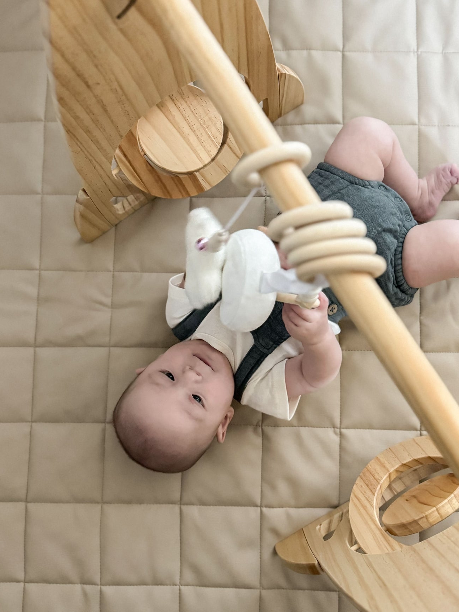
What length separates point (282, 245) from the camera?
1.20 feet

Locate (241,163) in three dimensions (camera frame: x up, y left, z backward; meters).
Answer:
(0.10, -0.01, -0.37)

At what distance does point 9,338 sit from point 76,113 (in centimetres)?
53

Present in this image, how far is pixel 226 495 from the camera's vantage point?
0.96 m

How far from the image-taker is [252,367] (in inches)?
36.2

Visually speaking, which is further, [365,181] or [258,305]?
[365,181]

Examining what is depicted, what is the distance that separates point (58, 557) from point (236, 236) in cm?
75

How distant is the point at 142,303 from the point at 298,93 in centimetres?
51

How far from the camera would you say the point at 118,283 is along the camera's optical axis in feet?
3.40

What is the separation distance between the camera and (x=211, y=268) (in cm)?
60

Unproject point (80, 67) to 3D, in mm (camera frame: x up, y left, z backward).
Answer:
(274, 171, -604)

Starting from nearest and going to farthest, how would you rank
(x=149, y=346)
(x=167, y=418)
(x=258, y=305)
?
1. (x=258, y=305)
2. (x=167, y=418)
3. (x=149, y=346)

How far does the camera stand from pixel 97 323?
3.35 feet

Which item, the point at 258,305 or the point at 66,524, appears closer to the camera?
the point at 258,305

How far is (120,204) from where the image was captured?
40.0 inches

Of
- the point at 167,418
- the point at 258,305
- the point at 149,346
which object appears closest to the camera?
the point at 258,305

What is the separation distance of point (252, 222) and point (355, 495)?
0.54 metres

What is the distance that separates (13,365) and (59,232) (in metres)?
0.28

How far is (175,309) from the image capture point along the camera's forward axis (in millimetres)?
945

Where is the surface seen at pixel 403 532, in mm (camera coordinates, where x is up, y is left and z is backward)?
(-339, -259, -764)

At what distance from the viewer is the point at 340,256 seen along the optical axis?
0.35m

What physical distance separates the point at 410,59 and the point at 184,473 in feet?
3.07
